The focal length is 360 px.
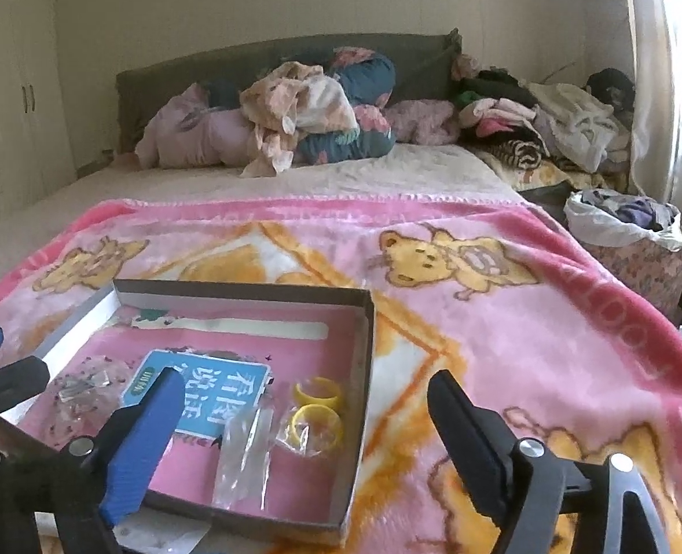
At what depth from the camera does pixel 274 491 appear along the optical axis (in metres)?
0.184

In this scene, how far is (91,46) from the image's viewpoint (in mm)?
1735

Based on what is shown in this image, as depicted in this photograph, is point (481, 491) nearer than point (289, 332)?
Yes

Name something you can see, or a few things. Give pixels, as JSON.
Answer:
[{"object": "tray", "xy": [365, 341]}]

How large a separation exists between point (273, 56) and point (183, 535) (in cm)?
210.9

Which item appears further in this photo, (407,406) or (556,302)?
(556,302)

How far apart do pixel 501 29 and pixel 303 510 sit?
7.878ft

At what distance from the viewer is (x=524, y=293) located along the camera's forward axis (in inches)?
14.81

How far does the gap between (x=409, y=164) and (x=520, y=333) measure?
872 mm

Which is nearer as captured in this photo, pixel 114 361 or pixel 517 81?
pixel 114 361

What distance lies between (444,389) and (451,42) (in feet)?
6.886

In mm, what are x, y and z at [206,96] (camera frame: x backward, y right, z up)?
(-1655, -709, 990)

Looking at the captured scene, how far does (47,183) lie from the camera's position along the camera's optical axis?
1.946m

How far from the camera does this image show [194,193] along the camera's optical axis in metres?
0.913

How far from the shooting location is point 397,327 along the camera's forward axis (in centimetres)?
33.7

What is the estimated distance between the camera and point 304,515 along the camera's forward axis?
0.171 m

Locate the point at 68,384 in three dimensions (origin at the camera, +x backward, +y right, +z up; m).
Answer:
(-0.215, -0.217, -0.088)

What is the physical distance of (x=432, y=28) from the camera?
1.683m
